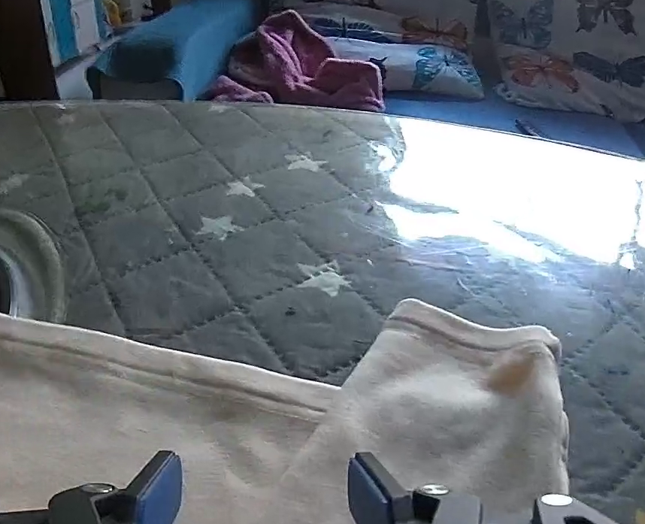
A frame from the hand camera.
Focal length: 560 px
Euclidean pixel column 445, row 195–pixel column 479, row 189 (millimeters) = 28
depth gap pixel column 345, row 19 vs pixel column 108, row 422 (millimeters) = 1322
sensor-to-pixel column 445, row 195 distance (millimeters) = 348
